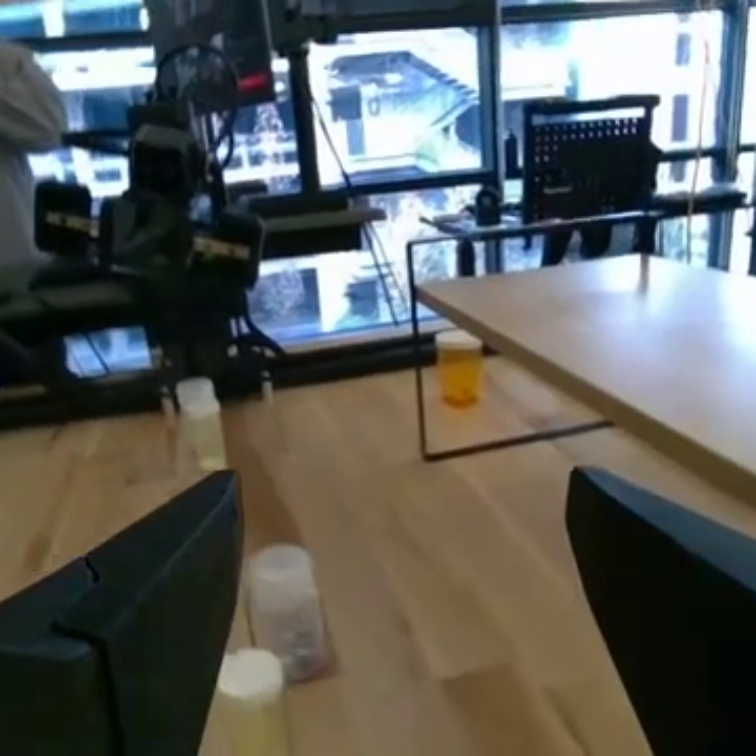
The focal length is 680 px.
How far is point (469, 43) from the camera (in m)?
3.29
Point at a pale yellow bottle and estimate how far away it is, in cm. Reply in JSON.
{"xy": [250, 668], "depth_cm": 26.3}
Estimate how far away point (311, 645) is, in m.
0.34
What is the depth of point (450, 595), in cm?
39.1
